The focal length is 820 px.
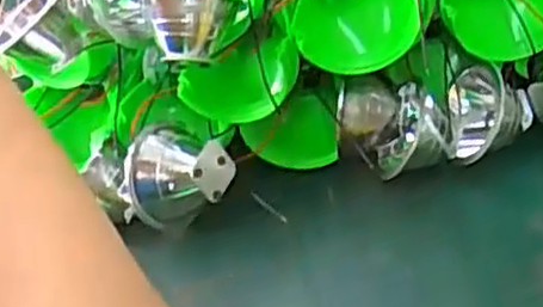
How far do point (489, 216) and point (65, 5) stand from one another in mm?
190

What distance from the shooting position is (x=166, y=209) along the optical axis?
33.0 cm

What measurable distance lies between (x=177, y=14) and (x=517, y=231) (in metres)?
0.155

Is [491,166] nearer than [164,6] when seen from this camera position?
No

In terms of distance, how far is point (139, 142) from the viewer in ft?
1.080

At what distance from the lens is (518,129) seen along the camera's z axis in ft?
1.122

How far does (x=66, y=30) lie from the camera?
1.132 ft

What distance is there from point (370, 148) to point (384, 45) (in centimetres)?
4.5

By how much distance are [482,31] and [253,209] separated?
12.2 centimetres

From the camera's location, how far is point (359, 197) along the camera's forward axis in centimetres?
33.5

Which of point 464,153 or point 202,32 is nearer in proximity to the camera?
point 202,32

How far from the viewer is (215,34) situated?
0.311 metres

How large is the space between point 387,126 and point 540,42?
0.242 feet

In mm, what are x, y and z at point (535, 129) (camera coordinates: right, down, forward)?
(111, -10, 343)

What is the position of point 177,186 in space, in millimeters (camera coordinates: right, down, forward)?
(-36, 13, 319)

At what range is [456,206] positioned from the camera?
0.328 meters

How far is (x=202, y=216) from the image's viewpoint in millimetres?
332

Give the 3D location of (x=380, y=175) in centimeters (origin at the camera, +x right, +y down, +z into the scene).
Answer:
(4.5, 0.9, 33.6)

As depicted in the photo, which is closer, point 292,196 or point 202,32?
point 202,32

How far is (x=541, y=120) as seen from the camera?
0.343m

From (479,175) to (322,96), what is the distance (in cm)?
8.5
